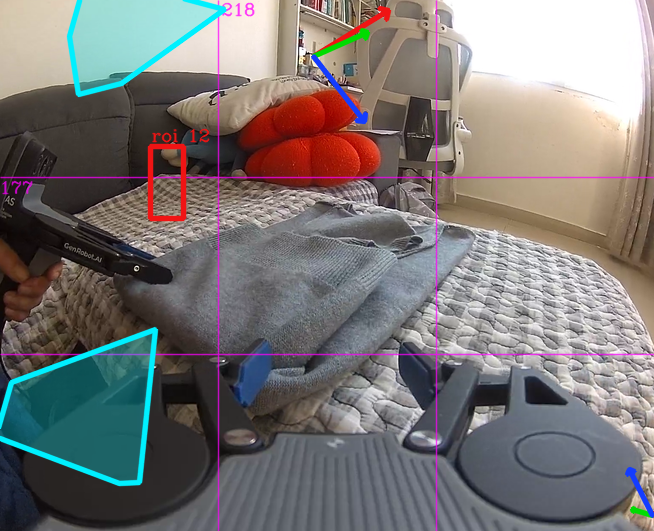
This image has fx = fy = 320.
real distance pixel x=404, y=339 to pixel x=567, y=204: 228.2 centimeters
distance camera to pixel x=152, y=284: 24.3 centimeters
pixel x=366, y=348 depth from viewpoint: 19.3 centimeters
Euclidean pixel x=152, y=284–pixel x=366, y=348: 18.5 centimeters
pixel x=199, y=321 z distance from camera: 19.4 centimeters
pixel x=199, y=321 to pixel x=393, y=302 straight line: 14.2 centimeters
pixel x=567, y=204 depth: 173.4 centimeters
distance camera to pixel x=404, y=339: 22.4 centimeters
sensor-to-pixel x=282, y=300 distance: 21.5 centimeters
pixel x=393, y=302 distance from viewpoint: 23.9 centimeters
